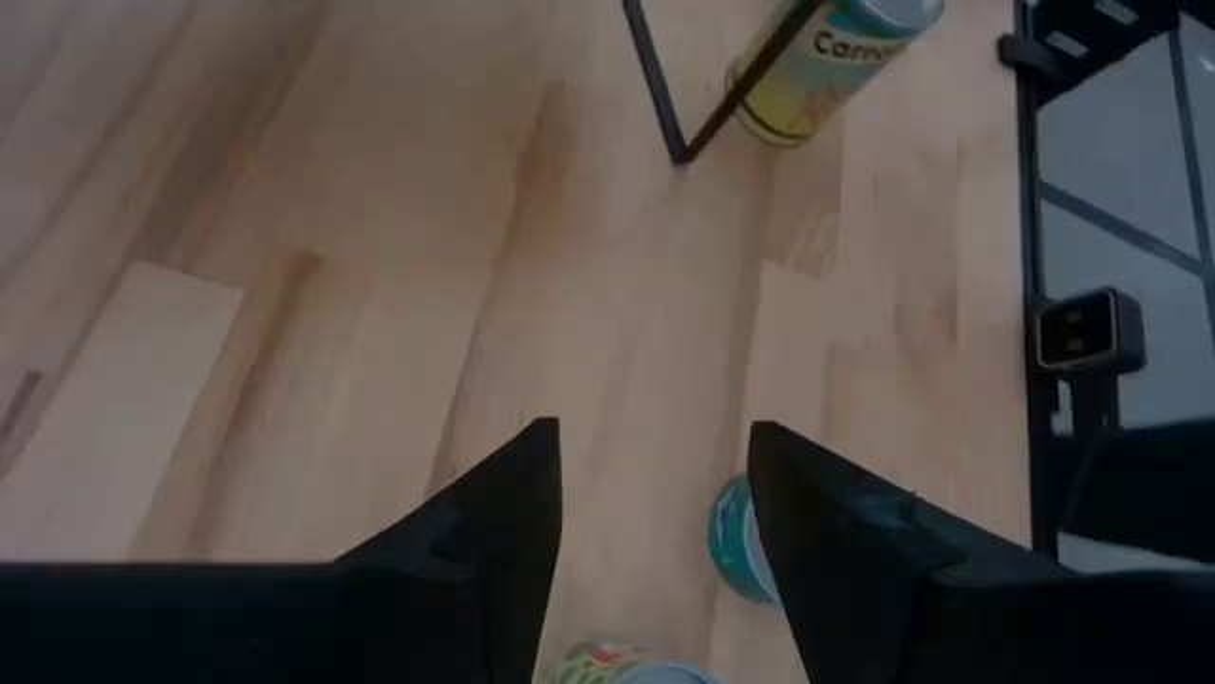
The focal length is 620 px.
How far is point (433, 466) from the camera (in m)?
0.257
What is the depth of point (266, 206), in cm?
26.3
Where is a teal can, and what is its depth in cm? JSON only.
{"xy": [741, 542], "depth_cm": 26.5}
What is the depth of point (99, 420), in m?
0.223
